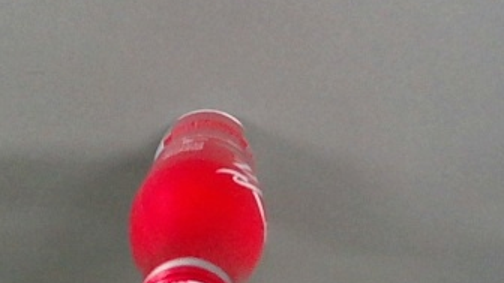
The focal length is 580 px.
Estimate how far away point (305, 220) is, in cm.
31.9
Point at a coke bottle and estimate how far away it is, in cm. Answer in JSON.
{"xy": [195, 234], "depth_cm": 16.1}
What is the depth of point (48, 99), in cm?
30.4
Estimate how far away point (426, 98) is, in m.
0.309
